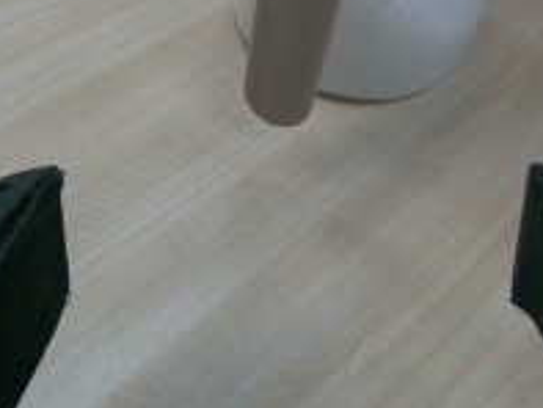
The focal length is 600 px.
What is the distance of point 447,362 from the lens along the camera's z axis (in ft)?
0.469

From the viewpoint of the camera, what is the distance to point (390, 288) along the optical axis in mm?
152

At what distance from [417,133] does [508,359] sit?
6.8cm

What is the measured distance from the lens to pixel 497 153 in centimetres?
17.9

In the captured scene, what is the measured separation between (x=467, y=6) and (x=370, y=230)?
0.068 meters

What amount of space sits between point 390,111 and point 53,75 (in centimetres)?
10.3

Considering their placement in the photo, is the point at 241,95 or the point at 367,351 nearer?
the point at 367,351

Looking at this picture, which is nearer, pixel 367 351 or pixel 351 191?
pixel 367 351

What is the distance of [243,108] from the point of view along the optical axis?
0.582 ft

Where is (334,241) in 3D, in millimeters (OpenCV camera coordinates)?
(16, 9, 157)

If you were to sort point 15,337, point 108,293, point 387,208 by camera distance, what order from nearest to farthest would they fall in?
point 15,337, point 108,293, point 387,208

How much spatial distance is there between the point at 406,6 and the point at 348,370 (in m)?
0.092

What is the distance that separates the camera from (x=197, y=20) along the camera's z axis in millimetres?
196

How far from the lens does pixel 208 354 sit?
0.137 m

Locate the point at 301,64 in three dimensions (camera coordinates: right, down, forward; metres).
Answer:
(0.007, -0.031, 0.131)

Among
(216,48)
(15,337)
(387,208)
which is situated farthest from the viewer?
(216,48)

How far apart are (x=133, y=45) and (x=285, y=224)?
0.079 meters

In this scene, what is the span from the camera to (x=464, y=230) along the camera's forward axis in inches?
6.43

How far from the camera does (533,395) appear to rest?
0.463 feet

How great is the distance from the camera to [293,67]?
0.432 ft

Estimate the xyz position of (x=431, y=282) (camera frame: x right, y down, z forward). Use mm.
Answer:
(40, 19, 154)

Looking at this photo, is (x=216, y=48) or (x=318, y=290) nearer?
(x=318, y=290)

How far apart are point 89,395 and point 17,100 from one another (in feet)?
0.291
